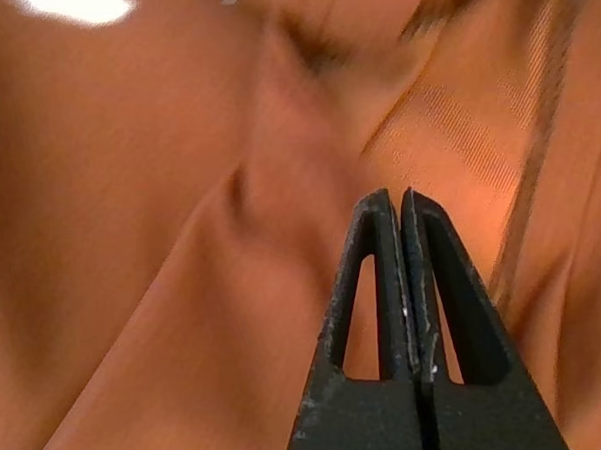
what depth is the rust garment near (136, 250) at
16.1 cm
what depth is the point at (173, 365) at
14.9 cm
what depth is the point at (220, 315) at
15.2 cm
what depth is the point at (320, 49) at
15.3 cm
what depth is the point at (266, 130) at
15.4 cm
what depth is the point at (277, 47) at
15.3 cm
